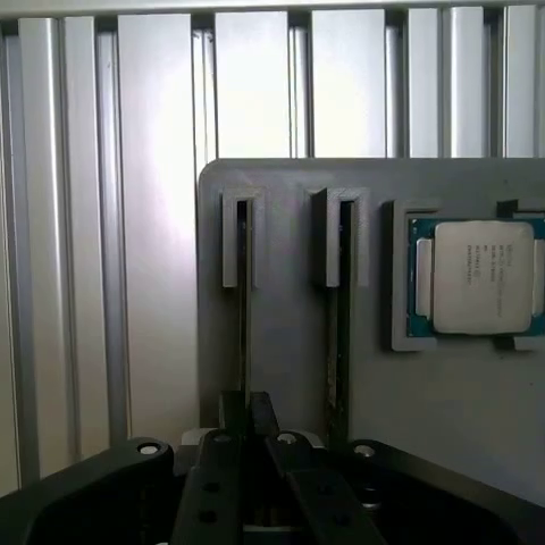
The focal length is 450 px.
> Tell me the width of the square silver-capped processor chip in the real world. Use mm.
37
